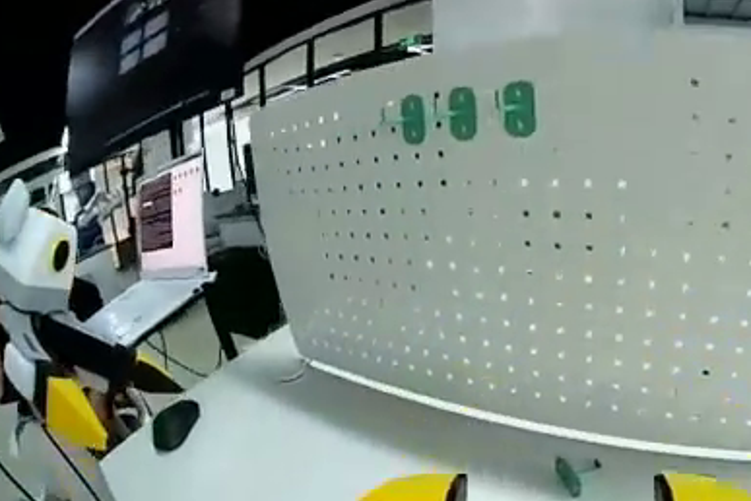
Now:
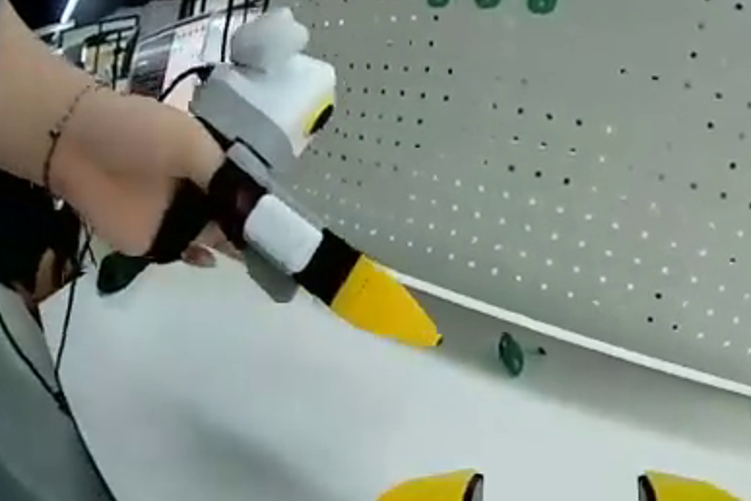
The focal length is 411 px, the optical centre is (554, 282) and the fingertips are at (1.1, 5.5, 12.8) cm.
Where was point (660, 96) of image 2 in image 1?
[666, 203]
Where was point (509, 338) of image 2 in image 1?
[563, 462]
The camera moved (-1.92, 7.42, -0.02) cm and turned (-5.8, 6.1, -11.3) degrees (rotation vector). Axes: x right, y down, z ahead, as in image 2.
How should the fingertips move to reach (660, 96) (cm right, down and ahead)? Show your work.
Same point in image 1: (666, 203)
Lens distortion: too large to triangulate
Depth ~ 28.8 cm
Right of the camera ~ 8.2 cm
Down from the camera ~ -14.4 cm
From the fingertips = (right, down, depth) - fingertips = (8.2, -14.4, 28.8) - (1.1, 5.5, 12.8) = (7.1, -19.9, 16.0) cm
Would closing now pinch that exact spot? no
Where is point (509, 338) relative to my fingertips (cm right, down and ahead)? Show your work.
Same point in image 1: (563, 462)
Lens distortion: too large to triangulate
Depth ~ 35.1 cm
Right of the camera = (x - centre x) * depth / focal length = (509 - 554) * 35.1 / 411 = -3.8 cm
Down from the camera = (y - centre y) * depth / focal length = (338 - 282) * 35.1 / 411 = 4.8 cm
From the fingertips = (right, down, depth) - fingertips = (-3.8, 4.8, 35.1) - (1.1, 5.5, 12.8) = (-4.9, -0.7, 22.3) cm
Would closing now pinch that exact spot? no
